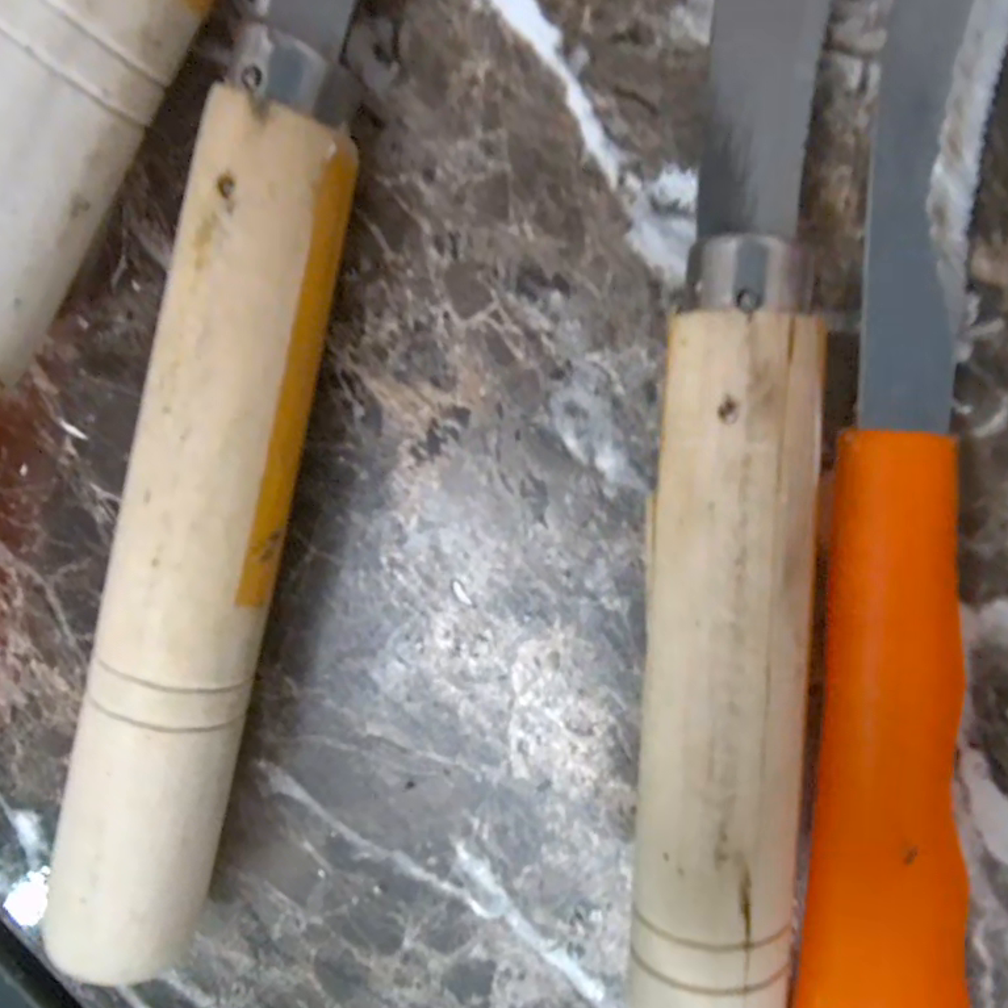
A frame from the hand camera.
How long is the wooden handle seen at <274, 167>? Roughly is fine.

125 mm

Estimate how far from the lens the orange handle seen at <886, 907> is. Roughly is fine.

122 mm

